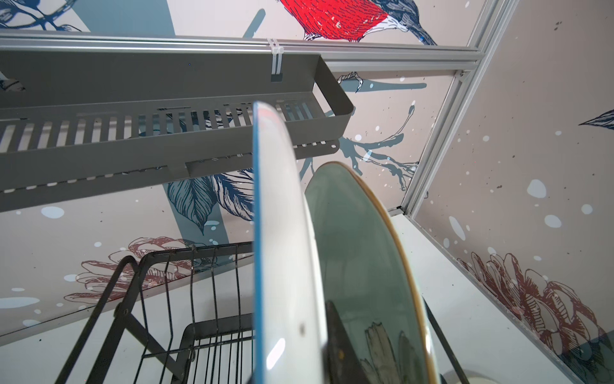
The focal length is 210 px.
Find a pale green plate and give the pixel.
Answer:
(359, 249)

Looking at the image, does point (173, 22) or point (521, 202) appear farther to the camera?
point (521, 202)

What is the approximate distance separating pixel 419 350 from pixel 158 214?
1.512 feet

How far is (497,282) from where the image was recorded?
20.79 inches

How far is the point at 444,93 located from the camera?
1.710ft

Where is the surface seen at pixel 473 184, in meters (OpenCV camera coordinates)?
(0.417, -0.006, 0.535)

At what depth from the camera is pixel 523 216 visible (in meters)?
0.452

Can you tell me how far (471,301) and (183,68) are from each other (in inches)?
26.64

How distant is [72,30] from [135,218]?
27.1 cm

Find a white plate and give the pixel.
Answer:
(285, 233)

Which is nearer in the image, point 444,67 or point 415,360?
point 415,360

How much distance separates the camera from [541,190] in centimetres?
41.7

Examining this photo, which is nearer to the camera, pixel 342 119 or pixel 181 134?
pixel 181 134

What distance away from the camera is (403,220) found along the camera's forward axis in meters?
0.664

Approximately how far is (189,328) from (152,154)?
0.957 ft

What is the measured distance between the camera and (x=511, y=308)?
1.684 feet

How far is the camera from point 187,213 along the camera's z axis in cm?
43.5

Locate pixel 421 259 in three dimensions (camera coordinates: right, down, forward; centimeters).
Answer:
(30.1, 17.4, 56.0)

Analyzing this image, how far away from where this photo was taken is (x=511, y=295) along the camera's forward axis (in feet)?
1.662
